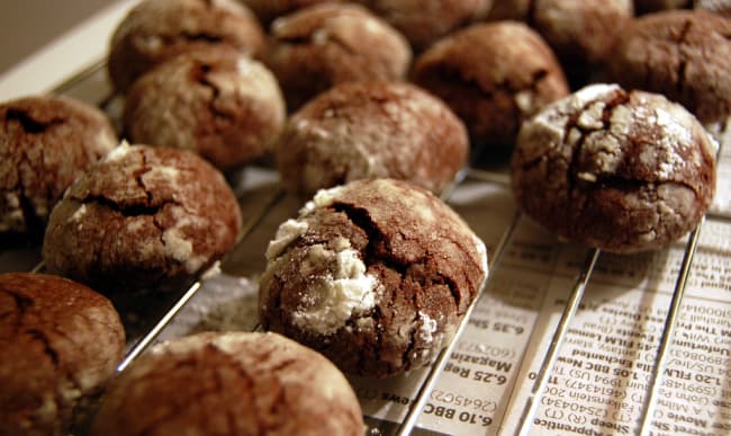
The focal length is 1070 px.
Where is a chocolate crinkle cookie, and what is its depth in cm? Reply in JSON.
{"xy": [371, 276], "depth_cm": 19.5}
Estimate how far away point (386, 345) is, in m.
0.19
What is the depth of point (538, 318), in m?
0.22
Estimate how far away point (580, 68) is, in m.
0.28
